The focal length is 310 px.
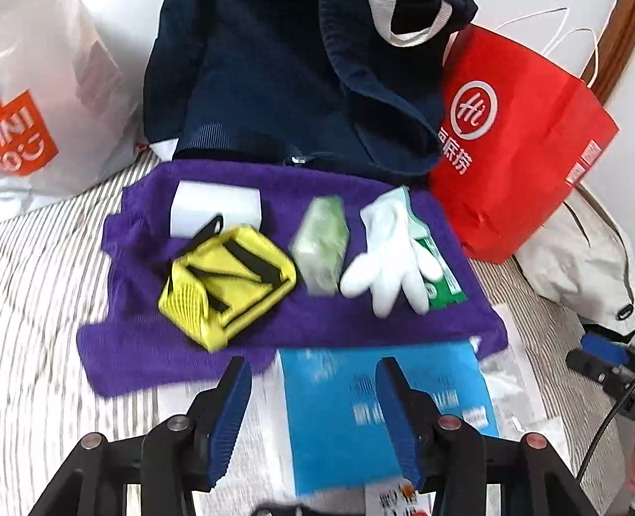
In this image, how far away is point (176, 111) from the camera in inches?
11.76

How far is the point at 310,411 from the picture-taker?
0.498 ft

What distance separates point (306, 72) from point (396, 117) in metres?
0.121

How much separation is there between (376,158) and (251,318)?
9.69 inches

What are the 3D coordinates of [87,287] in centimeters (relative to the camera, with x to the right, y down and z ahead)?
(-20.3, 2.2, 21.5)

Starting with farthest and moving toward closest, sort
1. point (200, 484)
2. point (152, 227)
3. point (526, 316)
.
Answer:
point (526, 316) > point (152, 227) > point (200, 484)

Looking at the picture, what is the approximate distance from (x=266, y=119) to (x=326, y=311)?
9.07 inches

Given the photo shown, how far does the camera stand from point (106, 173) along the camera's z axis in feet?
0.949

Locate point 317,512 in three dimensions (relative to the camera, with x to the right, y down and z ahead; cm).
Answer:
(0.1, 17.2, 15.6)

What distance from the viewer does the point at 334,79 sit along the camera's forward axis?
1.110 ft

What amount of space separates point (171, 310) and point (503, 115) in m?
0.382

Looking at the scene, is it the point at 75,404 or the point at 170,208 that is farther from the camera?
the point at 170,208

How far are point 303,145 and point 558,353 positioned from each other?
0.444m

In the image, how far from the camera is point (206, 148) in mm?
279

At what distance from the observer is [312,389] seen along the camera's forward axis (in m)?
0.160

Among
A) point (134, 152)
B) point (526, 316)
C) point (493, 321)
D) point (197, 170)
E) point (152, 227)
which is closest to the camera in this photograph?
point (152, 227)

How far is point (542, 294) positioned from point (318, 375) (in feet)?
1.348

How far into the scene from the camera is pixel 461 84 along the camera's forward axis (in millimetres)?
337

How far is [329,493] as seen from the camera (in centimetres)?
16.7

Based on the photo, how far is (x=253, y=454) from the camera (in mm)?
175

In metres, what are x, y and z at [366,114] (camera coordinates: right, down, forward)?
(0.061, -0.181, 0.351)

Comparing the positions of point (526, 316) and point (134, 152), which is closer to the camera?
point (134, 152)
